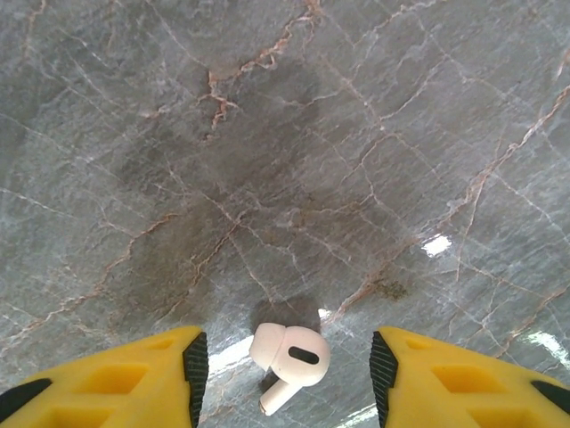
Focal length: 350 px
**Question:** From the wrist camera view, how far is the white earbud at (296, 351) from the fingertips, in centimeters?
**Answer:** ~0.3 cm

